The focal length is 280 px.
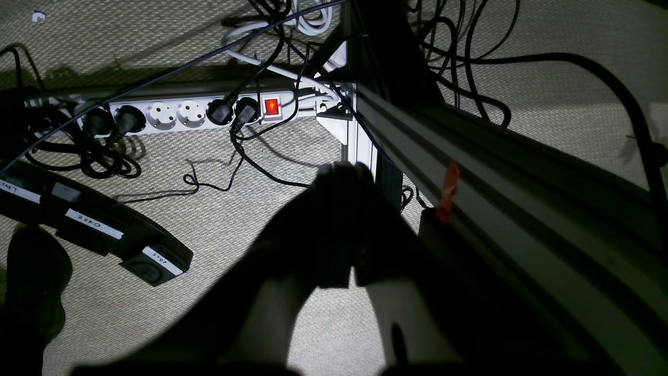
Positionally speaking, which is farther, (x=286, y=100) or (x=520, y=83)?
(x=520, y=83)

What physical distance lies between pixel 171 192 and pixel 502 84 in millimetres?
835

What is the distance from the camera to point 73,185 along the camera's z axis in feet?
1.829

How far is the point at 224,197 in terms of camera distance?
25.86 inches

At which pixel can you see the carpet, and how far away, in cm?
(235, 225), 69.8 cm

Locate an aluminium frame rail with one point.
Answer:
(501, 198)

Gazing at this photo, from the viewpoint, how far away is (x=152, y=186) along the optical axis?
2.038ft

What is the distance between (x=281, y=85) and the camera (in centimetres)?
50.0

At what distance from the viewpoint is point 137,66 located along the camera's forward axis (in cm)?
52.2

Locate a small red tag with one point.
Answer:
[448,190]

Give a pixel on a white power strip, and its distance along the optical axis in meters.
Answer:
(188,112), 0.489 meters

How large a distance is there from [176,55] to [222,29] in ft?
0.325

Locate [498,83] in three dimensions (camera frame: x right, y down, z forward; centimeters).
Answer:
(39.7, -26.8, 70.5)

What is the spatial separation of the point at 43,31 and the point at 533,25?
97.5 cm

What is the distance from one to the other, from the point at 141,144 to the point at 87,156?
91 mm

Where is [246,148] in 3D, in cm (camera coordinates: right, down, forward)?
(-20.0, -9.1, 61.0)

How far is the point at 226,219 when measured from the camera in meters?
0.686

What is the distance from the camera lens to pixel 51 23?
0.473 meters

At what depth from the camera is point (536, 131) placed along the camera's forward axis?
0.786 metres

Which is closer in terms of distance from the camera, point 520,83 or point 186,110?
point 186,110

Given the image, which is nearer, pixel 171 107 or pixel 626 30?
pixel 171 107
